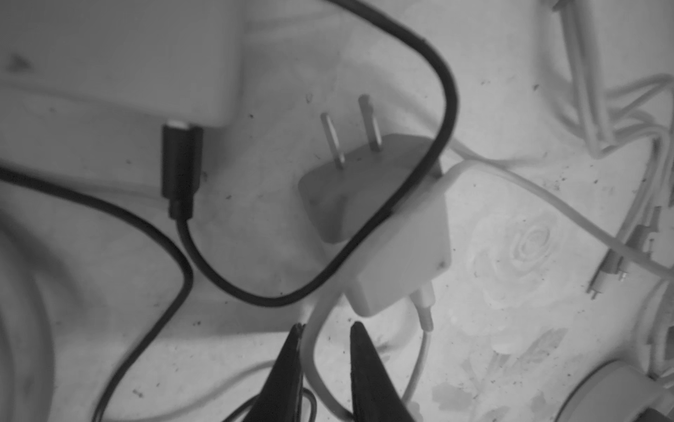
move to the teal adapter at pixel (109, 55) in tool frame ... 3.8 centimetres left, 9.1 centimetres up, 1.2 centimetres back.
